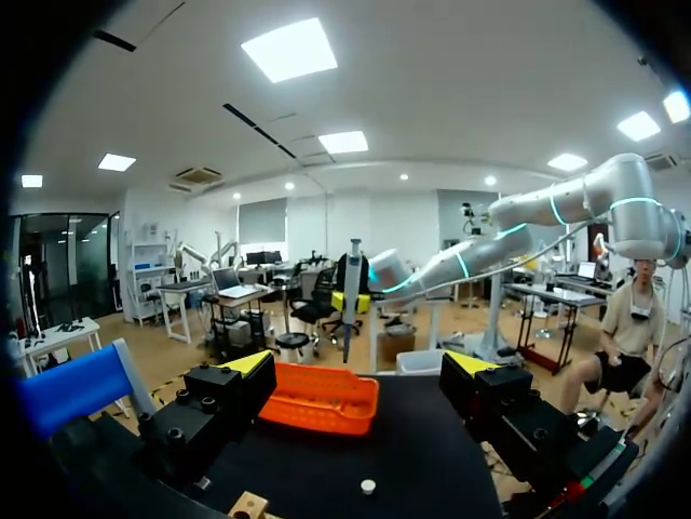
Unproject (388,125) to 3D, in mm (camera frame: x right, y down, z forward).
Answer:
(384, -1737, 2356)

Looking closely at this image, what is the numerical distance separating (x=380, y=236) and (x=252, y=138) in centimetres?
353.8

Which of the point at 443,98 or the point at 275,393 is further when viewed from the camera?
the point at 443,98

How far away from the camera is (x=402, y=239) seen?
5.174 metres

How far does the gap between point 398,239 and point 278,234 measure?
3.079 metres

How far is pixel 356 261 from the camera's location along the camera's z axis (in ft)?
1.212

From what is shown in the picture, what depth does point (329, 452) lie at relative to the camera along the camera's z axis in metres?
0.336

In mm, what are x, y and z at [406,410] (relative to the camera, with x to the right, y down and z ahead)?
(120, 335, 466)

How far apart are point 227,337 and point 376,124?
2932 millimetres

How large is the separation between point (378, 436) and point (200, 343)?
295.6cm

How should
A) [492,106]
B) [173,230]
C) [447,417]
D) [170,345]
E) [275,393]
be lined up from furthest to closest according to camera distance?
[173,230] → [170,345] → [492,106] → [275,393] → [447,417]

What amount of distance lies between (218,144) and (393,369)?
3406mm

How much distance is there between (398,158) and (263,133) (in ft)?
7.101

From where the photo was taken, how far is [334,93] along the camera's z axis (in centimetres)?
168.1

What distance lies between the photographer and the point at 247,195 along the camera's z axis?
4.908m

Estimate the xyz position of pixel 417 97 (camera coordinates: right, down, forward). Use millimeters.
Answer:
(595, -1679, 1715)

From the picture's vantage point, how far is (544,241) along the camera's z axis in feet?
14.291

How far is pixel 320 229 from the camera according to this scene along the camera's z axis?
5462 mm

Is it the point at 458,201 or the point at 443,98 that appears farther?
the point at 458,201

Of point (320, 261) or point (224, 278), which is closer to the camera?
point (224, 278)

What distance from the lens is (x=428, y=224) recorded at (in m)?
5.065

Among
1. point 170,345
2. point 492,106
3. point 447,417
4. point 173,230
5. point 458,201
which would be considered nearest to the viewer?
point 447,417

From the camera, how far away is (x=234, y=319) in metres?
2.528
